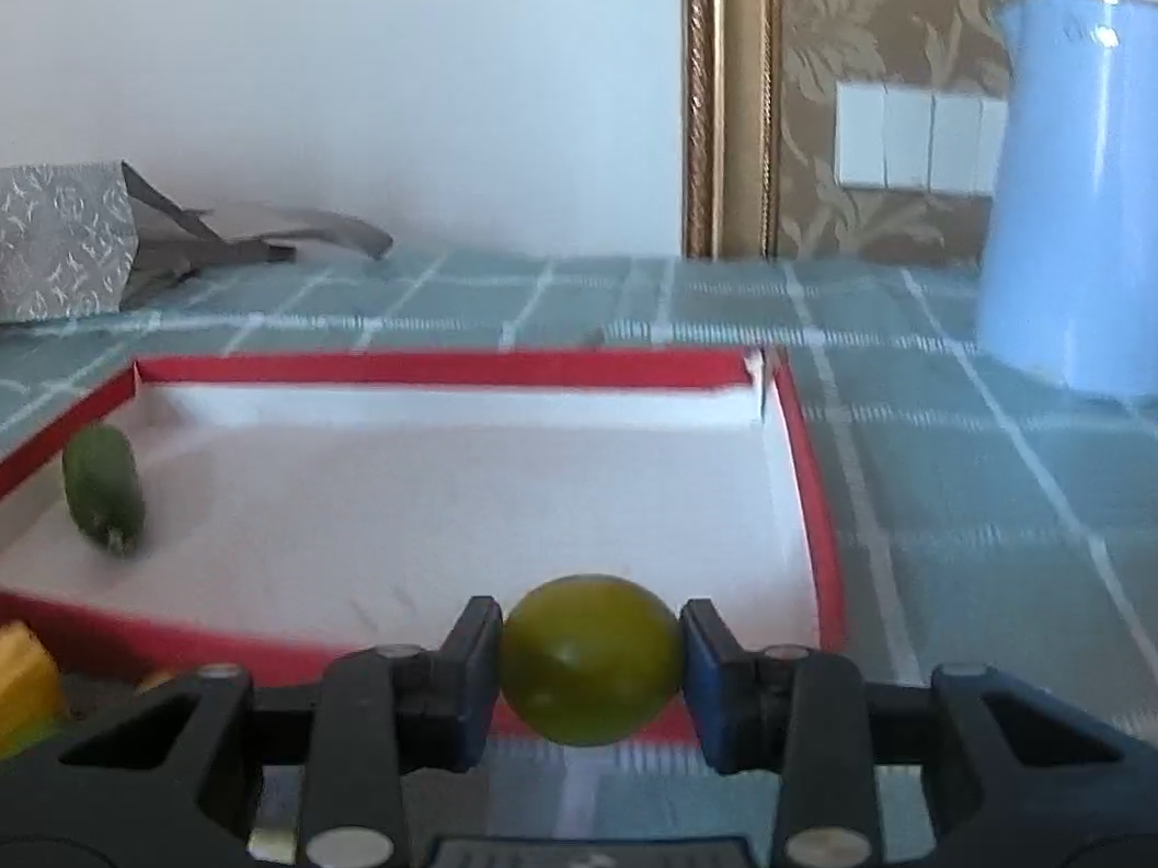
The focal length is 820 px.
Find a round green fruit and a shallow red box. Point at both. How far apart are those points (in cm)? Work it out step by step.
Round green fruit: pixel (593, 659), depth ≈ 12.1 cm
Shallow red box: pixel (817, 513), depth ≈ 24.1 cm
Offset across the image ≈ 7.0 cm
Depth offset = 24.1 - 12.1 = 12.0 cm
Total distance = √(offset across the image² + depth offset²) = √(7.0² + 12.0²) = 13.9 cm
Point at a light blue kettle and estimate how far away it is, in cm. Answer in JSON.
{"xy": [1105, 193], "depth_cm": 36.8}
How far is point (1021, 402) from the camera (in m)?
0.388
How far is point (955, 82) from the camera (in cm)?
61.9
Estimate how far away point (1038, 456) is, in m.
0.336
